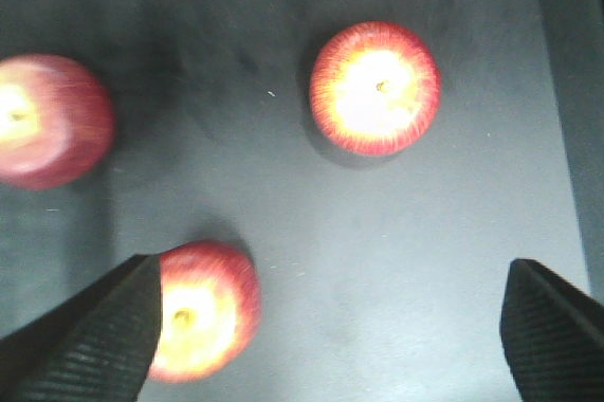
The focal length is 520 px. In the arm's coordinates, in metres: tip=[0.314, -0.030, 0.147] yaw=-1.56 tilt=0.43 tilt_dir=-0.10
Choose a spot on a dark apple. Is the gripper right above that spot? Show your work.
Dark apple: at (207, 276)
Spot straight below the gripper: (316, 229)
Gap right in the picture ~ -0.059 m
Gap up in the picture ~ -0.022 m
Picture right, in the arm's axes = (cos(yaw), sin(yaw)) = (cos(-1.56), sin(-1.56)) = (0.011, -1.000)
Picture up, in the arm's axes = (-sin(yaw), cos(yaw)) = (1.000, 0.011)
Move = gap right * picture right + gap up * picture up = -0.059 * (0.011, -1.000) + (-0.022) * (1.000, 0.011) = (-0.023, 0.059) m
Target = tip + move = (0.314, -0.030) + (-0.023, 0.059) = (0.291, 0.029) m
Distance to move = sqrt((-0.023)**2 + 0.059**2) = 0.063 m
Lined up (within 0.02 m)? 0.063 >= 0.02, so no
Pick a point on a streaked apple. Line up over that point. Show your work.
Streaked apple: at (374, 79)
Spot straight below the gripper: (316, 229)
Gap right in the picture ~ 0.030 m
Gap up in the picture ~ 0.088 m
Picture right, in the arm's axes = (cos(yaw), sin(yaw)) = (cos(-1.56), sin(-1.56)) = (0.011, -1.000)
Picture up, in the arm's axes = (-sin(yaw), cos(yaw)) = (1.000, 0.011)
Move = gap right * picture right + gap up * picture up = 0.030 * (0.011, -1.000) + 0.088 * (1.000, 0.011) = (0.088, -0.029) m
Target = tip + move = (0.314, -0.030) + (0.088, -0.029) = (0.402, -0.059) m
Distance to move = sqrt(0.088**2 + (-0.029)**2) = 0.093 m
Lined up before the move (within 0.02 m)? 0.093 >= 0.02, so no
